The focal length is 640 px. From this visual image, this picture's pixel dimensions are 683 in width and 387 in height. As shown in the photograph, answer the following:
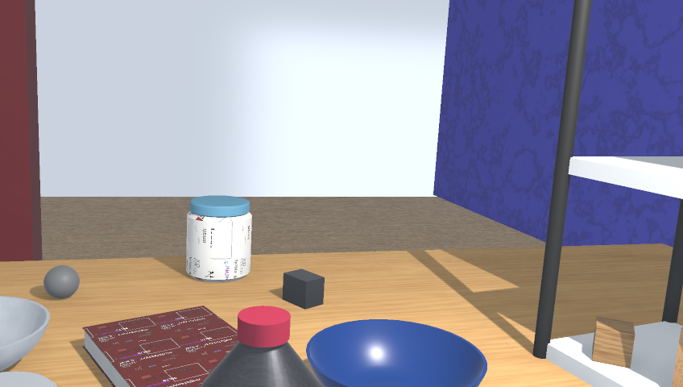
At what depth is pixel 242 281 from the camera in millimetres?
871

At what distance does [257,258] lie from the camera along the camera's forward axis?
984 millimetres

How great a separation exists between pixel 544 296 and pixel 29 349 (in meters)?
0.50

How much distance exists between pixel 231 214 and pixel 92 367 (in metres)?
0.29

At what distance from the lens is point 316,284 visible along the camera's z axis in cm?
78.9

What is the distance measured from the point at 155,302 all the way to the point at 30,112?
1.68 meters

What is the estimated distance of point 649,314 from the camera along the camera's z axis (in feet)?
2.73

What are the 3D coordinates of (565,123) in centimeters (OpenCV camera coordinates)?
(22.2, -6.9, 63.6)

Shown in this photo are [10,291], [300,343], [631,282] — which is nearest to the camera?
[300,343]

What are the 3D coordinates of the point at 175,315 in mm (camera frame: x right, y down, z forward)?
(-177, 130, 684)

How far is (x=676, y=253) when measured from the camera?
0.75 meters

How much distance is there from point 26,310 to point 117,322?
3.53 inches

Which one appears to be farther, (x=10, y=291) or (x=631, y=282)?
(x=631, y=282)

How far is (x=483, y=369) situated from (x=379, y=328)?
0.412ft

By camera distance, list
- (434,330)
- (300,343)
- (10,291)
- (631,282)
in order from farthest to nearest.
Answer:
(631,282) > (10,291) > (300,343) > (434,330)

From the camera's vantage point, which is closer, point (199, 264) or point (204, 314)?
point (204, 314)

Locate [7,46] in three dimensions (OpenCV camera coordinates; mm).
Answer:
(-1089, -480, 2092)

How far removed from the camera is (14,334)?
63.2cm

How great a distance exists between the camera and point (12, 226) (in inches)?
86.57

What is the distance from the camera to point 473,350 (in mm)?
581

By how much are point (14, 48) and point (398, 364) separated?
1.97 meters

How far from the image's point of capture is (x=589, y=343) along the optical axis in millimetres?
686
